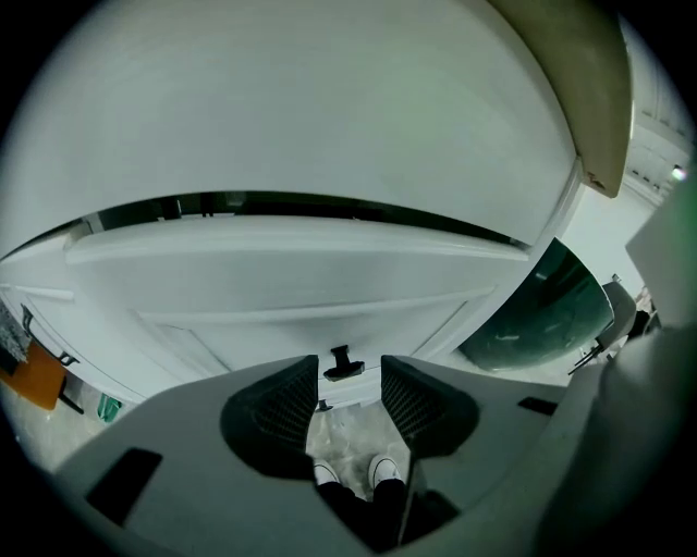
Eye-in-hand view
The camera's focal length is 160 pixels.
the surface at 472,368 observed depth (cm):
61
